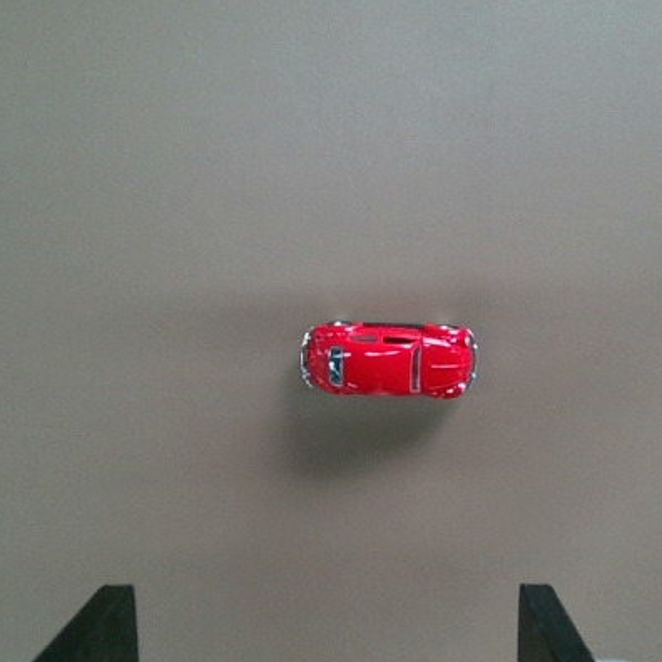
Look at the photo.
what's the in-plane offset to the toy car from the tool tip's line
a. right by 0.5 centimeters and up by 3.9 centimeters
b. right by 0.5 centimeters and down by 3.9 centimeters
a.
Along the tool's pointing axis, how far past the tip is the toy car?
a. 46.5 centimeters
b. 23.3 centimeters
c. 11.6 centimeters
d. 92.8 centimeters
b.
